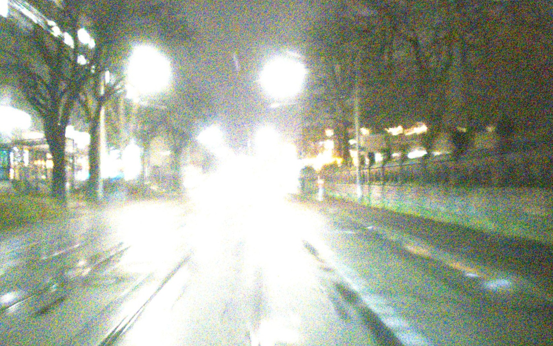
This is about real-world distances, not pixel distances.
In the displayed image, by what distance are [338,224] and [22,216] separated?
37.2 feet

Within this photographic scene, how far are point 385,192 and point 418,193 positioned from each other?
231 inches

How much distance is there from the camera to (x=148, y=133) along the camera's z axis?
4867 centimetres

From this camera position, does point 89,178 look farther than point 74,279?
Yes

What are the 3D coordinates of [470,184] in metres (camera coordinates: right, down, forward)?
(5.92, 0.32, 17.79)

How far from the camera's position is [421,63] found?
94.6 feet

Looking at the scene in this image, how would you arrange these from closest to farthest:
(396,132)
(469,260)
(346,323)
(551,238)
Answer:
(346,323) → (469,260) → (551,238) → (396,132)

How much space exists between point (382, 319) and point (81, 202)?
2935 cm

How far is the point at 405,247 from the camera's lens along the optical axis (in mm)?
13919

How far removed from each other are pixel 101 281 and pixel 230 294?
7.33 ft

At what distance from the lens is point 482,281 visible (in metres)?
9.17

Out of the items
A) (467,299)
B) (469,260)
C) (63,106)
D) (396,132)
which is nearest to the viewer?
(467,299)

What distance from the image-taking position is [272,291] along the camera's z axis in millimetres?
8006

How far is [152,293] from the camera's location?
25.3 feet

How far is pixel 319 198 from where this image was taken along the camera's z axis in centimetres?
4098

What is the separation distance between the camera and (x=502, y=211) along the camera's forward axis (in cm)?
1543

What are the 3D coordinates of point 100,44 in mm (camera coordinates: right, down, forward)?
(-8186, -5688, 26914)

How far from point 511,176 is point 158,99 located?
3014 centimetres

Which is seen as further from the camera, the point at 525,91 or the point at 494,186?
the point at 525,91

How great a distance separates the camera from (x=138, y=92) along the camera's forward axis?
3881 cm

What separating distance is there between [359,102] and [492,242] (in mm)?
23370

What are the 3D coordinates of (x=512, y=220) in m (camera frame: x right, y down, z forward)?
(6.06, 1.16, 15.01)
